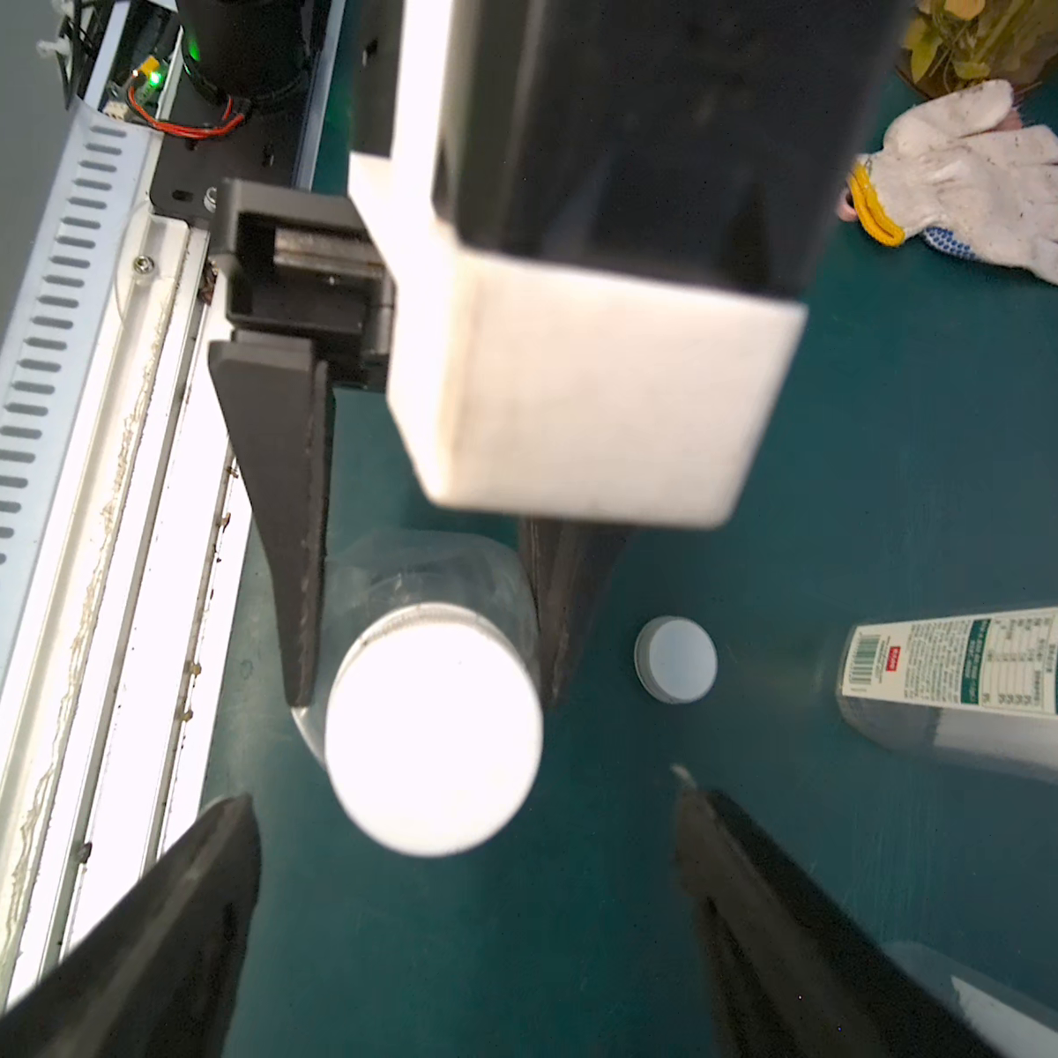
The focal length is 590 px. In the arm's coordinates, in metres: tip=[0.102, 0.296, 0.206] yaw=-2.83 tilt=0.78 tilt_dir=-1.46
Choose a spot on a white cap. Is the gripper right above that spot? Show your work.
White cap: pixel (432, 742)
Going straight down, the gripper lands at: (451, 823)
Gap right in the picture ~ -0.004 m
Gap up in the picture ~ 0.013 m
Picture right, in the arm's axes = (cos(yaw), sin(yaw)) = (cos(-2.83), sin(-2.83)) = (-0.952, -0.307)
Picture up, in the arm's axes = (-sin(yaw), cos(yaw)) = (0.307, -0.952)
Move = gap right * picture right + gap up * picture up = -0.004 * (-0.952, -0.307) + 0.013 * (0.307, -0.952) = (0.008, -0.011) m
New position = tip + move = (0.102, 0.296) + (0.008, -0.011) = (0.110, 0.285) m
Length of the move = sqrt(0.008**2 + (-0.011)**2) = 0.014 m
Lined up (within 0.02 m)? 0.014 < 0.02, so yes
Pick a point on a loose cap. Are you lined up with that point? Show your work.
Loose cap: pixel (674, 659)
Going straight down, the gripper lands at: (451, 823)
Gap right in the picture ~ 0.150 m
Gap up in the picture ~ 0.038 m
Picture right, in the arm's axes = (cos(yaw), sin(yaw)) = (cos(-2.83), sin(-2.83)) = (-0.952, -0.307)
Picture up, in the arm's axes = (-sin(yaw), cos(yaw)) = (0.307, -0.952)
Move = gap right * picture right + gap up * picture up = 0.150 * (-0.952, -0.307) + 0.038 * (0.307, -0.952) = (-0.131, -0.082) m
New position = tip + move = (0.102, 0.296) + (-0.131, -0.082) = (-0.029, 0.214) m
Length of the move = sqrt((-0.131)**2 + (-0.082)**2) = 0.155 m
Lined up (within 0.02 m)? 0.155 >= 0.02, so no
